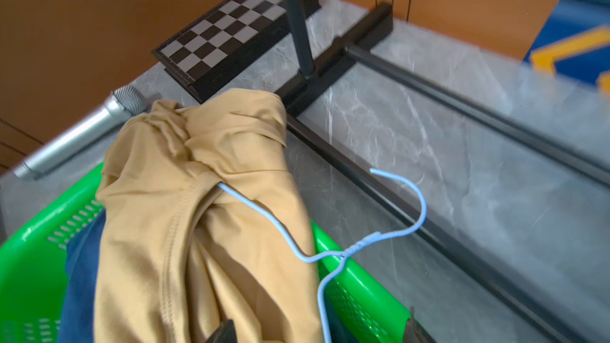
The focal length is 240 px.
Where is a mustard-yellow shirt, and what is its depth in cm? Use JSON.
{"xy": [208, 229], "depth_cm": 19.8}
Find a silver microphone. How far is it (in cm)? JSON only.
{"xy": [82, 135], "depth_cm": 40.7}
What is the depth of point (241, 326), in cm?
15.3
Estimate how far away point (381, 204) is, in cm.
26.6
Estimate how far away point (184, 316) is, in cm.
14.7
